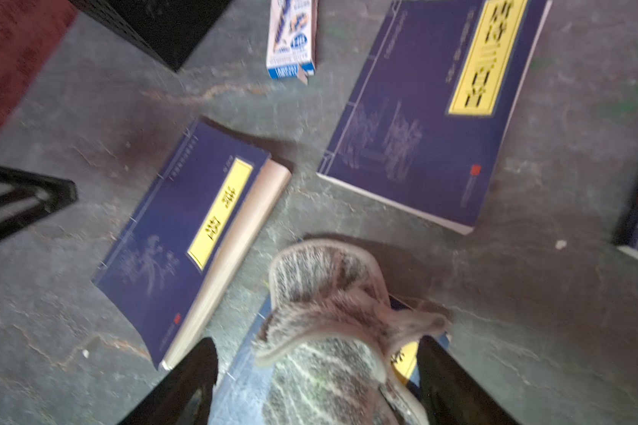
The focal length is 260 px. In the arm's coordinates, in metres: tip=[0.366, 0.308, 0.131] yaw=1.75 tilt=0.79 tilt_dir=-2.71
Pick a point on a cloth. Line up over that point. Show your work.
Cloth: pixel (330, 340)
Spot straight below the gripper: (340, 333)
Error right in the image ≈ -0.007 m
Error up in the image ≈ -0.004 m
Image right, in the arm's axes = (cos(yaw), sin(yaw)) = (cos(1.75), sin(1.75)) = (-0.178, 0.984)
Image up, in the arm's axes = (-sin(yaw), cos(yaw)) = (-0.984, -0.178)
Move = error right * image right + error up * image up = -0.007 * (-0.178, 0.984) + (-0.004) * (-0.984, -0.178) = (0.005, -0.006) m
Goal = tip + move = (0.366, 0.308) + (0.005, -0.006) = (0.371, 0.302) m
Distance to move = sqrt(0.005^2 + (-0.006)^2) = 0.008 m
Lined up to begin with (within 0.02 m)? 0.008 < 0.02, so yes
